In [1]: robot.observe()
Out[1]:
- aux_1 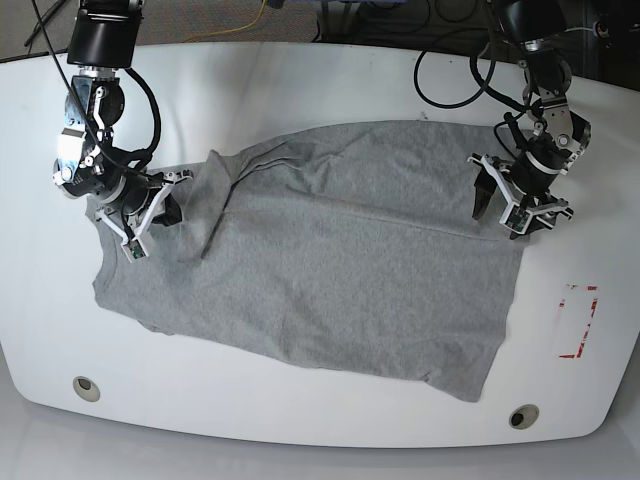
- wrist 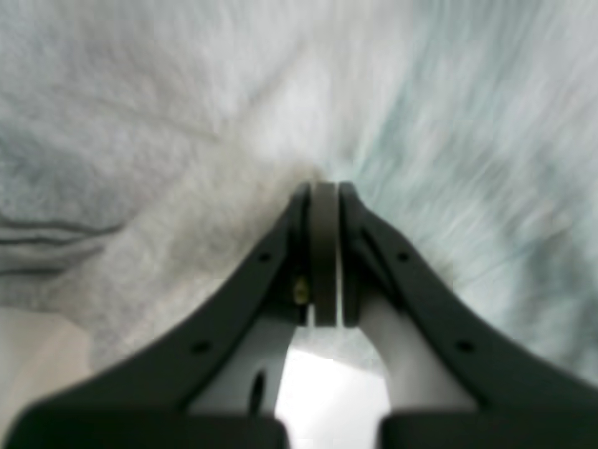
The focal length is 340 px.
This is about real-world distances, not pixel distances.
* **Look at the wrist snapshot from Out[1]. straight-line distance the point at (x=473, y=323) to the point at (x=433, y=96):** 120 mm
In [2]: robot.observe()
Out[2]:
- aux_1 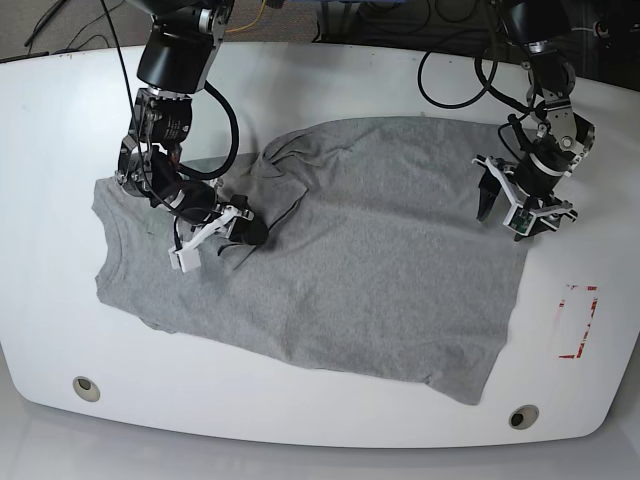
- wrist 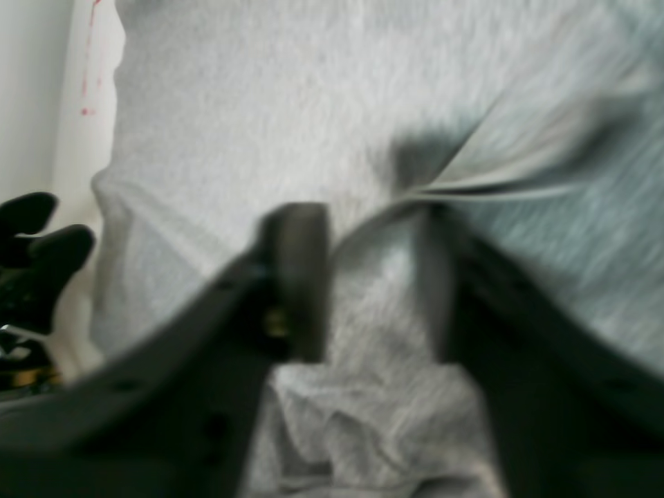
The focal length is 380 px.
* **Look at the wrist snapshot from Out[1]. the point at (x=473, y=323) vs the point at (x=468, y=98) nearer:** the point at (x=473, y=323)
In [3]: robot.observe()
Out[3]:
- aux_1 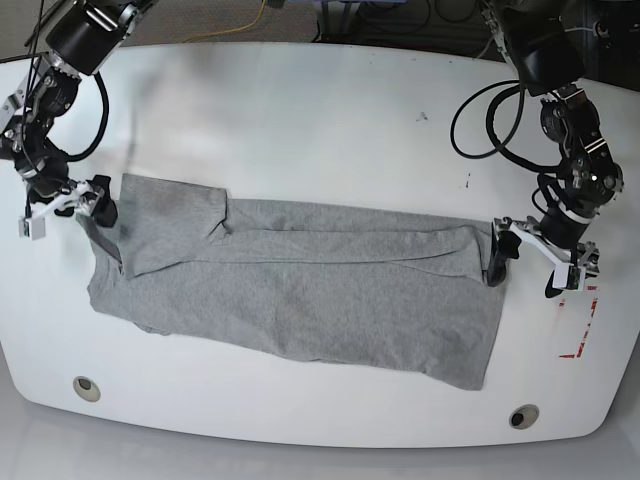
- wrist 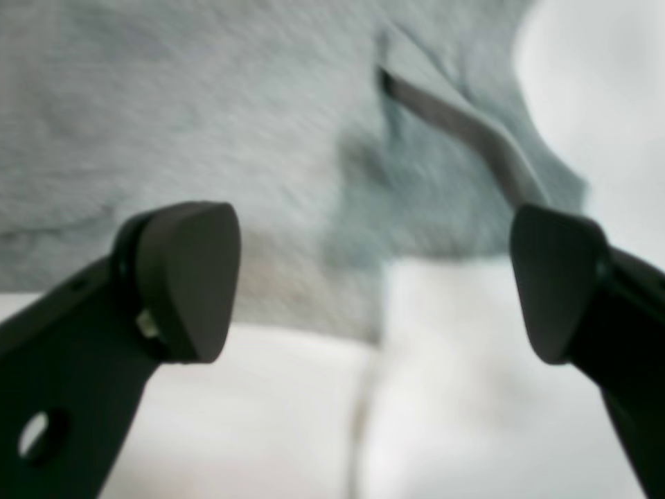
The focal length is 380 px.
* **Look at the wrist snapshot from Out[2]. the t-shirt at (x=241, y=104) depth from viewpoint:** 252 mm
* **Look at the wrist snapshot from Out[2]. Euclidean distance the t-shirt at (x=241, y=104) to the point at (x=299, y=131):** 67 mm
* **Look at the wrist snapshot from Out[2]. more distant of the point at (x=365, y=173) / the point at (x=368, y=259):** the point at (x=365, y=173)
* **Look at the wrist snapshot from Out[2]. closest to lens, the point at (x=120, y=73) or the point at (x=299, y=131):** the point at (x=299, y=131)
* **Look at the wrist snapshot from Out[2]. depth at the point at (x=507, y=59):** 126 mm
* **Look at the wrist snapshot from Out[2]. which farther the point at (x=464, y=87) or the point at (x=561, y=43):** the point at (x=464, y=87)
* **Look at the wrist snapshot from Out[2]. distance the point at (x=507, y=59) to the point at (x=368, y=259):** 86 mm
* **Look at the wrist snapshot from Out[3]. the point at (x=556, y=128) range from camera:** 178 mm
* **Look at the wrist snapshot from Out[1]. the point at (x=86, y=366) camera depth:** 184 mm
